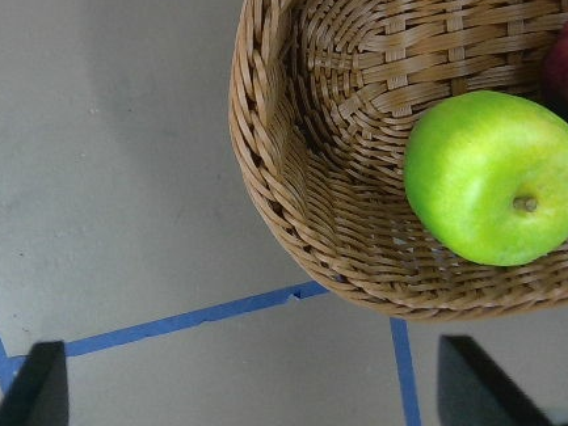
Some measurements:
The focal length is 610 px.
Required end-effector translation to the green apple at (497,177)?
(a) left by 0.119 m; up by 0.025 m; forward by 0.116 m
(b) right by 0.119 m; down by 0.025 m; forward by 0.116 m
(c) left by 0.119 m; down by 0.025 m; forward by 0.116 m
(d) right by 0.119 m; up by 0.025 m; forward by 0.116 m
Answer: d
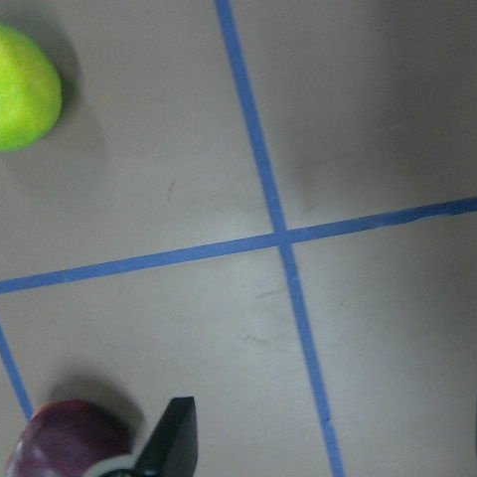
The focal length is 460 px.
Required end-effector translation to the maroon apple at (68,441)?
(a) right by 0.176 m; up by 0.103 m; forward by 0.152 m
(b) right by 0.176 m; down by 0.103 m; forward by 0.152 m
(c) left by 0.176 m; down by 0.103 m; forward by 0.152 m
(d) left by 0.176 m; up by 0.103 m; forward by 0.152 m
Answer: c
